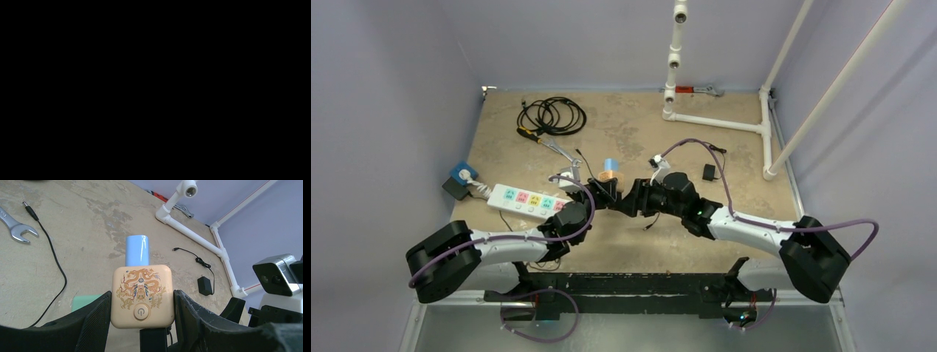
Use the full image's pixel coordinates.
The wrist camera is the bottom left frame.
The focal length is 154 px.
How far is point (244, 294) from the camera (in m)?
0.557
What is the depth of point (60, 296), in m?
0.233
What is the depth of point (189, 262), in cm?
51.6
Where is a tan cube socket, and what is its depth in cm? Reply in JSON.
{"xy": [142, 296], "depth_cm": 13.3}
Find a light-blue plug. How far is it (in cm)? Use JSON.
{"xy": [137, 250], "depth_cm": 16.4}
